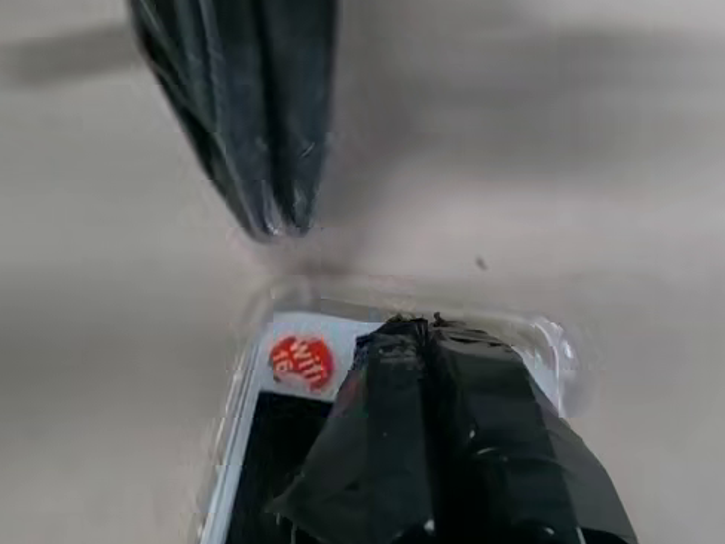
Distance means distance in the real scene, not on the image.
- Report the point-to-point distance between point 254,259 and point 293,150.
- About 2.7 centimetres.
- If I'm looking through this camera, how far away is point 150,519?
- About 9.5 centimetres.
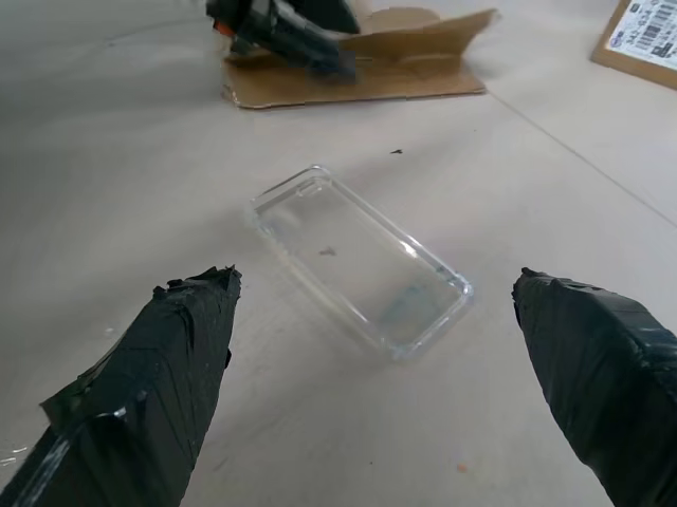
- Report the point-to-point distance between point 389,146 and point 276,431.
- About 18.9 centimetres.
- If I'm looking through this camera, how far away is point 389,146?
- About 27.3 centimetres.
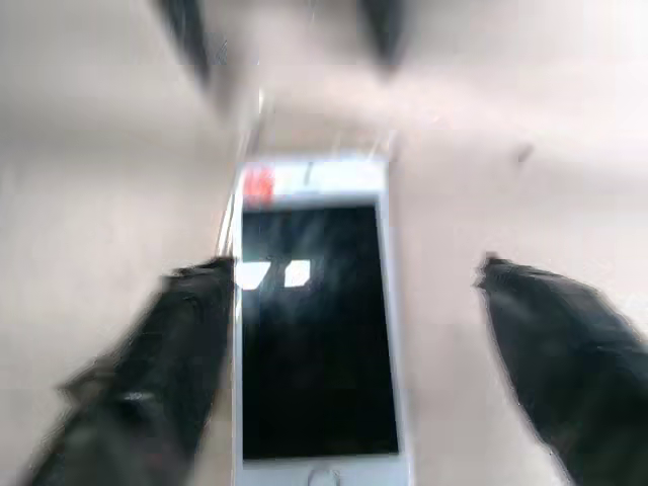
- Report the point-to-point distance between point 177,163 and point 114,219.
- About 2.9 centimetres.
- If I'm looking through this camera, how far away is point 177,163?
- About 14.4 centimetres.
